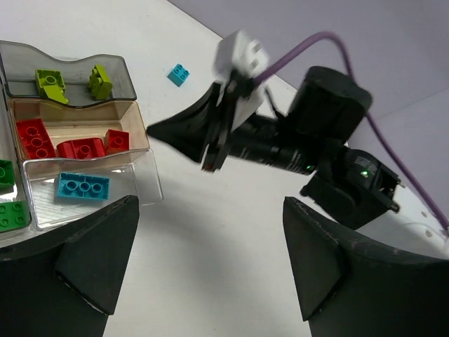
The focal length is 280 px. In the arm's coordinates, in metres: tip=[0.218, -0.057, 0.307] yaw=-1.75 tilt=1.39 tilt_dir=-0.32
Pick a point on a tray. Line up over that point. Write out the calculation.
Tray: pixel (21, 59)
Spot straight below the gripper: (75, 261)
Gap right in the picture ≈ -0.131 m
Gap up in the picture ≈ 0.239 m
Picture right, in the arm's axes = (cos(yaw), sin(yaw)) = (cos(-1.75), sin(-1.75)) = (-0.178, -0.984)
Picture up, in the arm's axes = (-sin(yaw), cos(yaw)) = (0.984, -0.178)
Move = gap right · picture right + gap up · picture up = -0.131 · (-0.178, -0.984) + 0.239 · (0.984, -0.178) = (0.258, 0.086) m
New position = tip + move = (0.218, -0.057) + (0.258, 0.086) = (0.476, 0.029) m
Distance to move = √(0.258² + 0.086²) = 0.272 m
Lined up before moving (within 0.02 m)? 0.272 ≥ 0.02, so no
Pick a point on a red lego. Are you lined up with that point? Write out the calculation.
Red lego: pixel (33, 135)
Spot straight below the gripper: (75, 261)
Gap right in the picture ≈ -0.090 m
Gap up in the picture ≈ 0.145 m
Picture right, in the arm's axes = (cos(yaw), sin(yaw)) = (cos(-1.75), sin(-1.75)) = (-0.178, -0.984)
Picture up, in the arm's axes = (-sin(yaw), cos(yaw)) = (0.984, -0.178)
Move = gap right · picture right + gap up · picture up = -0.090 · (-0.178, -0.984) + 0.145 · (0.984, -0.178) = (0.159, 0.063) m
New position = tip + move = (0.218, -0.057) + (0.159, 0.063) = (0.377, 0.006) m
Distance to move = √(0.159² + 0.063²) = 0.171 m
Lined up (within 0.02 m)? 0.171 ≥ 0.02, so no
